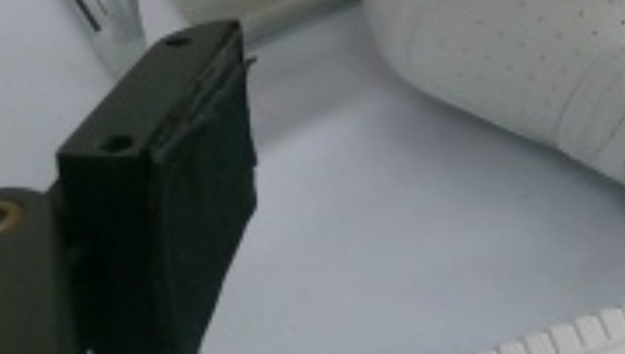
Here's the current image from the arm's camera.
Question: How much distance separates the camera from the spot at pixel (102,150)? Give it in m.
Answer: approx. 0.079 m

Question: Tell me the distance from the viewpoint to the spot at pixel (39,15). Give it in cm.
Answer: approx. 29.7 cm

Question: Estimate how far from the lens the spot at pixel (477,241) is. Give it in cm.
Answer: approx. 25.2 cm

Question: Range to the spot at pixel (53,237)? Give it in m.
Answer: approx. 0.076 m

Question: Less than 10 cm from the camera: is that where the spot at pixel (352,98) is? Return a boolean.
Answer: false

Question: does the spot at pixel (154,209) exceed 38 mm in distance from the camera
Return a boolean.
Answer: true

